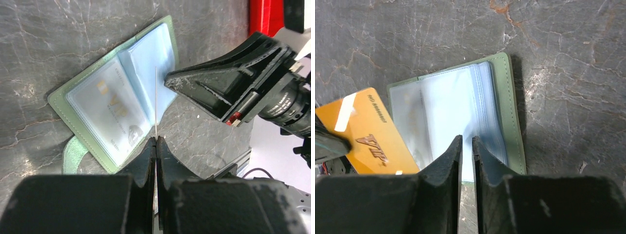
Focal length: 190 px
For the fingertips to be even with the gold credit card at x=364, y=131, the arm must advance 1.0 cm.
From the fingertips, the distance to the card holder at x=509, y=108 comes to 4.2 cm.
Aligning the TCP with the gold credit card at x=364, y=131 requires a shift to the left.
